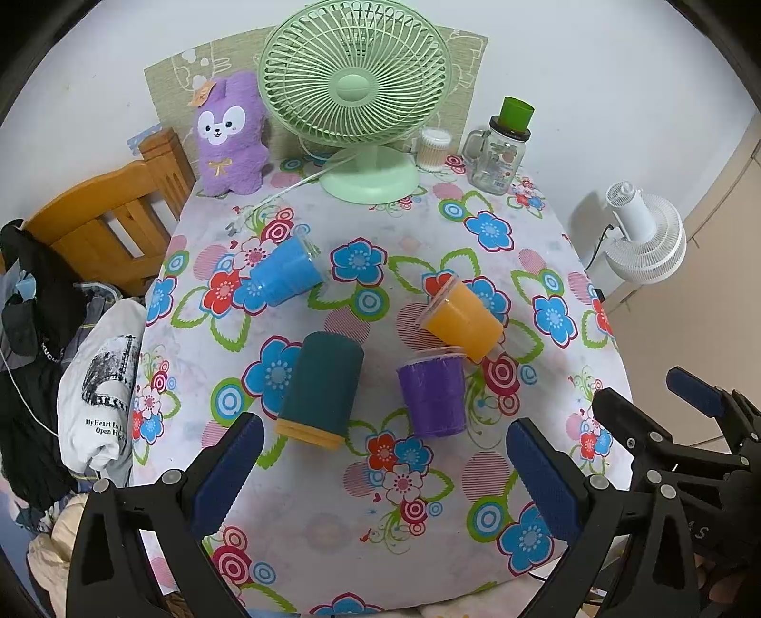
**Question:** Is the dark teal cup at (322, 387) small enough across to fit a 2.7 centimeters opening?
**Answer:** No

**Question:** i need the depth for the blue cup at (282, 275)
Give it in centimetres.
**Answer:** 30.5 centimeters

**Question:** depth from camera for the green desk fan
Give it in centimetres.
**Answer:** 22.6 centimeters

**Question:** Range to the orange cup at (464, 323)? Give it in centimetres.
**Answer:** 29.3 centimeters

